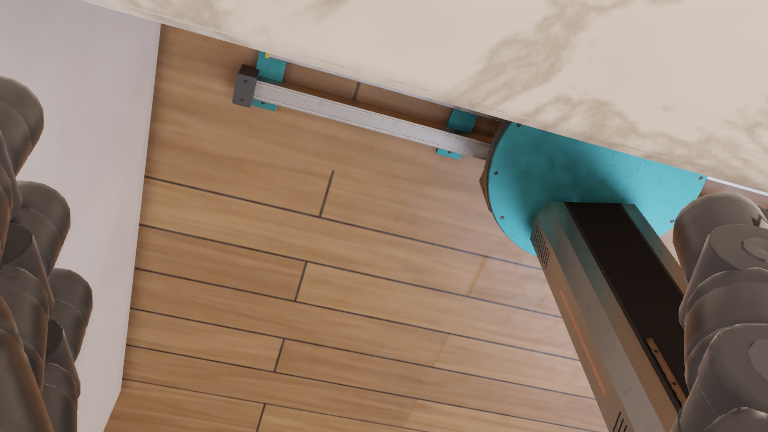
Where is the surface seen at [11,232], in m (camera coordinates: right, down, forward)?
(-0.068, 0.003, 0.111)

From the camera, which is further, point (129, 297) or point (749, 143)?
point (129, 297)

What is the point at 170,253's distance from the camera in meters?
1.559

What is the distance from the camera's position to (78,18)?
0.803 meters

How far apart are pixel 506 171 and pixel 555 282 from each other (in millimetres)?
231

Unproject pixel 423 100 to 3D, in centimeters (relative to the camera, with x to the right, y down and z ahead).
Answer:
(8.8, -25.7, 135.9)

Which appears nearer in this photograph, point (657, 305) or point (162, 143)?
point (657, 305)

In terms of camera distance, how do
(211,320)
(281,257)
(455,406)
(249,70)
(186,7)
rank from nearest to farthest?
(186,7), (249,70), (281,257), (211,320), (455,406)

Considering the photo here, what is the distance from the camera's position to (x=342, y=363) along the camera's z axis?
5.868 feet

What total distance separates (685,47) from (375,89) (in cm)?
104.5

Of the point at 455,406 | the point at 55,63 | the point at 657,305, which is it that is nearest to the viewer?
the point at 55,63

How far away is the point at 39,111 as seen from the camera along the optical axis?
11.8cm

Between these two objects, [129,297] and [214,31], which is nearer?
[214,31]

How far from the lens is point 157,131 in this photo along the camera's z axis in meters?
1.379

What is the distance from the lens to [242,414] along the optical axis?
189.3cm

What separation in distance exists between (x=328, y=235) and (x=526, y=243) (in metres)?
0.516

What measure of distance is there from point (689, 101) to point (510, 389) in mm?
1651

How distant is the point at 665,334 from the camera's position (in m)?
0.903

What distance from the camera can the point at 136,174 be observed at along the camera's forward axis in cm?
134.5

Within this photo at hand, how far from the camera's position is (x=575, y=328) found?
0.996 m

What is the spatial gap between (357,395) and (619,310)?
43.17 inches

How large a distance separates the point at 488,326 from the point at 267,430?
0.787 m

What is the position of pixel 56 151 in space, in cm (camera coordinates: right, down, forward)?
(-44.8, -8.8, 83.8)
